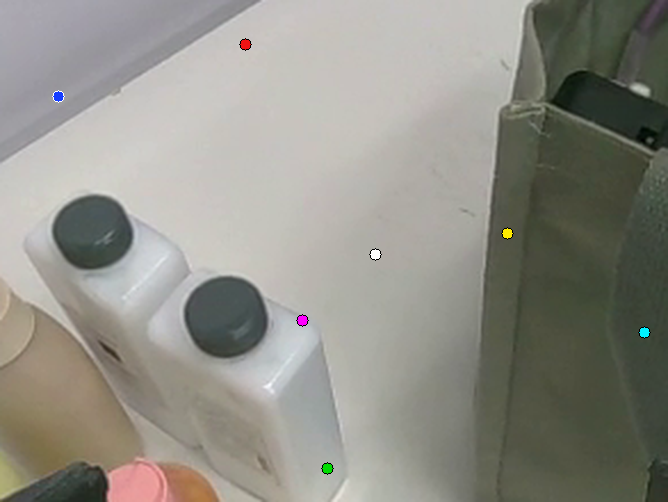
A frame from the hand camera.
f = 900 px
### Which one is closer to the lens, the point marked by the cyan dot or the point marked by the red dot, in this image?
point marked by the cyan dot

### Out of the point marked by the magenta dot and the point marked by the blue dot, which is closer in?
point marked by the magenta dot

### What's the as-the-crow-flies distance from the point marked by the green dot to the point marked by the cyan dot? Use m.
0.266

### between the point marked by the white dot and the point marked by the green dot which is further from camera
point marked by the white dot

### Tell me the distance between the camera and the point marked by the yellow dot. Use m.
0.301

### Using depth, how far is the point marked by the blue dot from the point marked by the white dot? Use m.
0.304

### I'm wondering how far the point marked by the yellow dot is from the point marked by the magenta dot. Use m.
0.133

